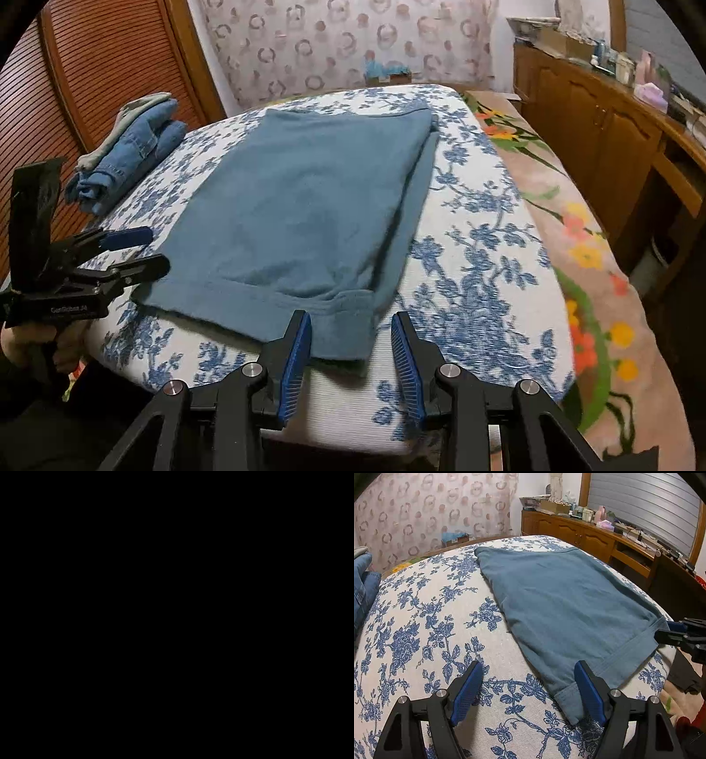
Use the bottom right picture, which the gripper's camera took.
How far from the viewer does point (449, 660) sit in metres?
0.123

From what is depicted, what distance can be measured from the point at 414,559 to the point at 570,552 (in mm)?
1315

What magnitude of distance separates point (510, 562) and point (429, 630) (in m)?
0.180

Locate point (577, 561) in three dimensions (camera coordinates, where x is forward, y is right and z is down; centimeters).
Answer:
(28.9, 9.9, -11.6)

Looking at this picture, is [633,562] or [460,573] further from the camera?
[633,562]

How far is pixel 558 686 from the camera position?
11.1cm

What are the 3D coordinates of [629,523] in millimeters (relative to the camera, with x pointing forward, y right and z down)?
(1143, 1115, -1061)

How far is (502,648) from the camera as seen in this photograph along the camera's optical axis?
13.9cm

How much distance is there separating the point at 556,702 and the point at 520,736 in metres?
0.041

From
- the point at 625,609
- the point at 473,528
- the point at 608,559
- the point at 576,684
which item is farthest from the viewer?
the point at 473,528

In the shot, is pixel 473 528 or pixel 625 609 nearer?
pixel 625 609

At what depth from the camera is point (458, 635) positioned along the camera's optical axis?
0.478ft

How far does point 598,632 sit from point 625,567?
137.5cm

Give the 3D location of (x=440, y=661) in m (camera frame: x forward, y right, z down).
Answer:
(0.121, -0.086, 0.043)

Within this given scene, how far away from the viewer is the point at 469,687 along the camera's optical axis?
0.270 ft

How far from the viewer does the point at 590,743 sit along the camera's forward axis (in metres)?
0.078

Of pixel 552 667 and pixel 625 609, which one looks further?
pixel 625 609

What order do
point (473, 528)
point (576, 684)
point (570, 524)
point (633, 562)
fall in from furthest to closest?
point (473, 528)
point (570, 524)
point (633, 562)
point (576, 684)

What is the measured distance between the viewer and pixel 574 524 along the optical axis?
1.303m

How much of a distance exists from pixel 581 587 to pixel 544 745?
204 millimetres

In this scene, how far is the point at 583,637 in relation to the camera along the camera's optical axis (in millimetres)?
150

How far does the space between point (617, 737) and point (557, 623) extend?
0.426 ft

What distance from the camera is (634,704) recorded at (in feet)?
0.190
